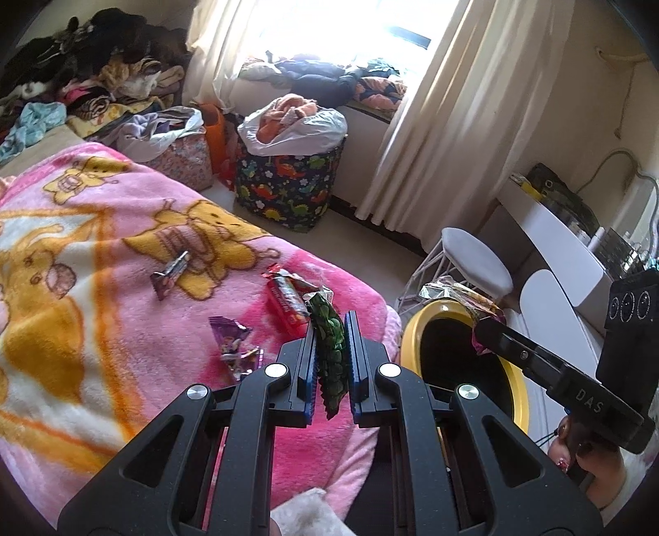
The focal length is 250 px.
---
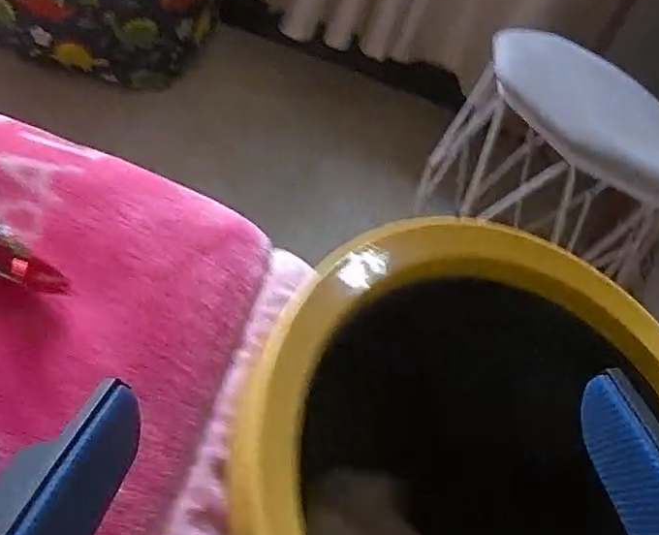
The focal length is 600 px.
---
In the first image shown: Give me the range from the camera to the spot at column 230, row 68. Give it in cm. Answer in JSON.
{"value_cm": 114.1}
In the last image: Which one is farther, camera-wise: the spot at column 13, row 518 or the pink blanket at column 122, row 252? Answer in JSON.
{"value": "pink blanket at column 122, row 252"}
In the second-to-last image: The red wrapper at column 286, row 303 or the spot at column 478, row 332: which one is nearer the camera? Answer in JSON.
{"value": "spot at column 478, row 332"}
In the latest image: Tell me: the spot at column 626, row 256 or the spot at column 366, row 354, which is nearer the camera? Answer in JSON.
{"value": "spot at column 366, row 354"}
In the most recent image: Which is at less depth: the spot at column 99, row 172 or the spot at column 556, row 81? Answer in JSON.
{"value": "spot at column 99, row 172"}
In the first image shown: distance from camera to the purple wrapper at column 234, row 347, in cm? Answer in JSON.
{"value_cm": 21.2}
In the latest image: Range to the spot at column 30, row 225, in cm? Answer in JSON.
{"value_cm": 25.2}
